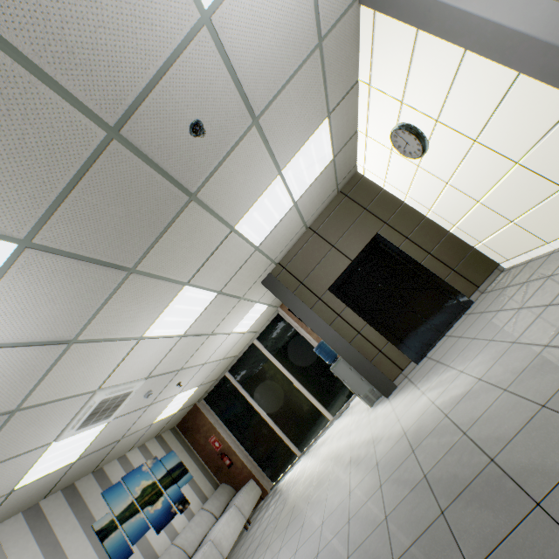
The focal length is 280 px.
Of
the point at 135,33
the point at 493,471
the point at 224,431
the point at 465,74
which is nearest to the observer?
the point at 135,33

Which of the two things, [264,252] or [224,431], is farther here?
[224,431]

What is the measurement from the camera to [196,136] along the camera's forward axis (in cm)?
243

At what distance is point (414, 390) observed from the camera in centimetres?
418

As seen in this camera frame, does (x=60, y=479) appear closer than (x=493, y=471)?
No

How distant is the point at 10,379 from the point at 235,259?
290 cm

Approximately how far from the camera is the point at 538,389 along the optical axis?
2043 millimetres

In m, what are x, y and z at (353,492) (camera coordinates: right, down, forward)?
(0.89, 2.55, 3.35)

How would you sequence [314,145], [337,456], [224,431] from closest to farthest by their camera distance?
[314,145]
[337,456]
[224,431]

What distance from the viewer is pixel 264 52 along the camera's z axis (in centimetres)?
240

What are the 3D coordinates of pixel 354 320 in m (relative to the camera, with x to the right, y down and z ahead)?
(1.45, 0.81, 5.45)

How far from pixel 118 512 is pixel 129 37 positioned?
7.84 m

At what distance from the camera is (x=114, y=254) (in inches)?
104

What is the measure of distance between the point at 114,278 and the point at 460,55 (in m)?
3.92

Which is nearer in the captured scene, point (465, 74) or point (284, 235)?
point (465, 74)

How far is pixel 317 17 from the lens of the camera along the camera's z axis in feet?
8.48

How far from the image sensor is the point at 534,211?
3.45 meters

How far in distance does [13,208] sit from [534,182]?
15.7 ft

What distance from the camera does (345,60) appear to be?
326 centimetres

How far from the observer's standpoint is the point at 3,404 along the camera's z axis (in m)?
2.83

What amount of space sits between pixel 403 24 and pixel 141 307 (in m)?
4.14

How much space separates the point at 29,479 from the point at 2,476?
28.8 inches

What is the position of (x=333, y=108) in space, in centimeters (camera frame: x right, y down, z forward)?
(72, -229, 375)
